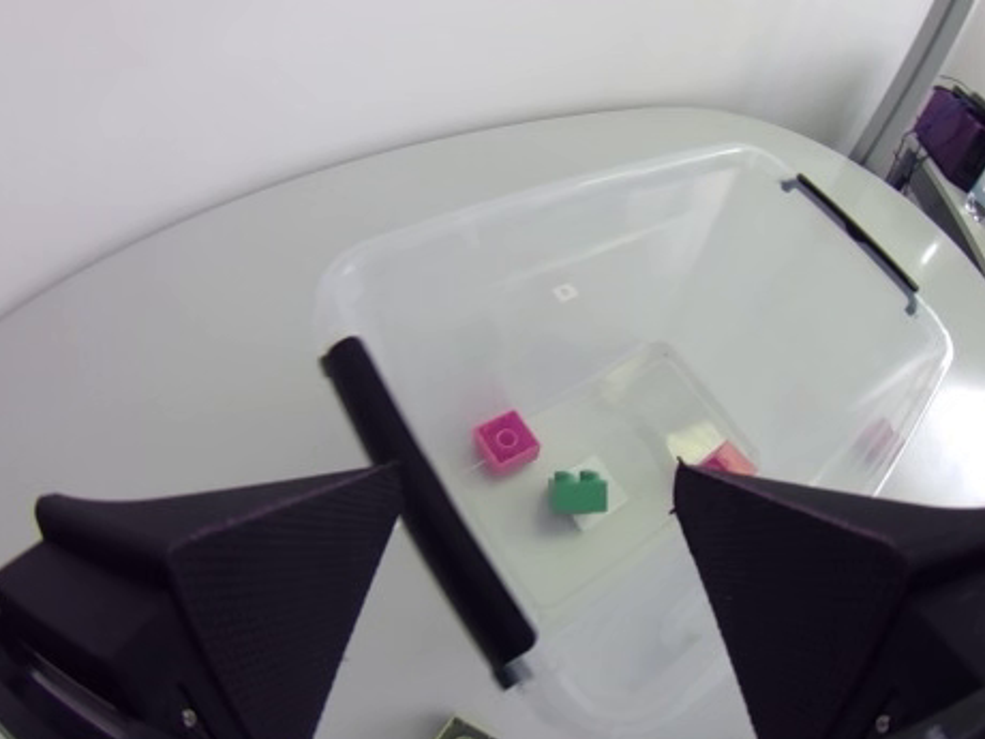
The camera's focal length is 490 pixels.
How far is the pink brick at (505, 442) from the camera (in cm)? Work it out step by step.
Physical size ≈ 3.7 cm
Edges: (493, 417), (518, 469)
Size in pixels = sqrt((518 - 493)^2 + (469 - 417)^2) = 58 px
Depth = focal length * physical size / size in pixels = 490 * 3.7 / 58 = 31.3 cm
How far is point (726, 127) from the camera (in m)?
0.682
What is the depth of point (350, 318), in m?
0.157
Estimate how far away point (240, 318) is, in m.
0.349
